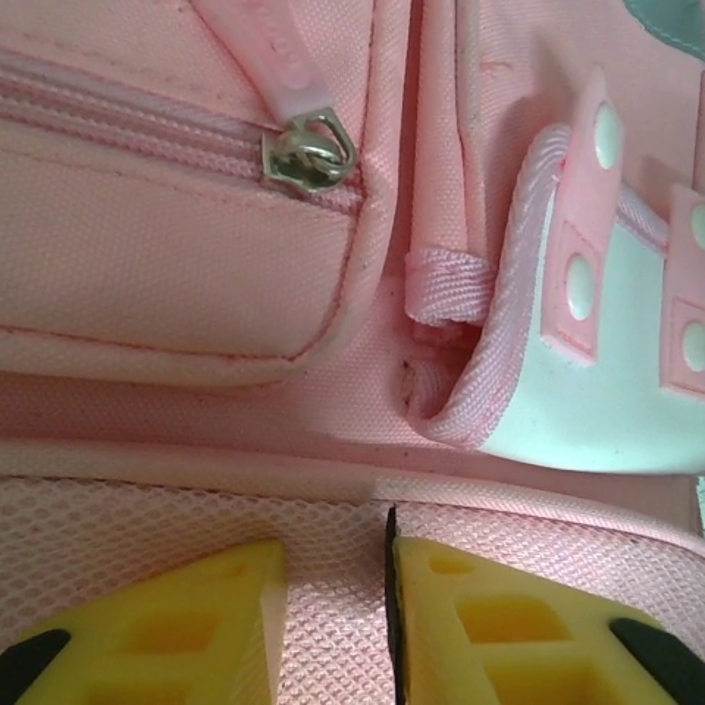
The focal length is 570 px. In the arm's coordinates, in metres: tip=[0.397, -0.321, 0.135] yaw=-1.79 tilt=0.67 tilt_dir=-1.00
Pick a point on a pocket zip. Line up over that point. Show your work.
Pocket zip: pixel (309, 150)
Going straight down, the gripper lands at: (335, 560)
Error right in the picture ~ -0.003 m
Error up in the picture ~ 0.068 m
Picture right, in the arm's axes = (cos(yaw), sin(yaw)) = (cos(-1.79), sin(-1.79)) = (-0.217, -0.976)
Picture up, in the arm's axes = (-sin(yaw), cos(yaw)) = (0.976, -0.217)
Move = error right * picture right + error up * picture up = -0.003 * (-0.217, -0.976) + 0.068 * (0.976, -0.217) = (0.067, -0.012) m
Target = tip + move = (0.397, -0.321) + (0.067, -0.012) = (0.464, -0.333) m
Distance to move = sqrt(0.067**2 + (-0.012)**2) = 0.068 m
Lined up already (within 0.02 m)? 0.068 >= 0.02, so no
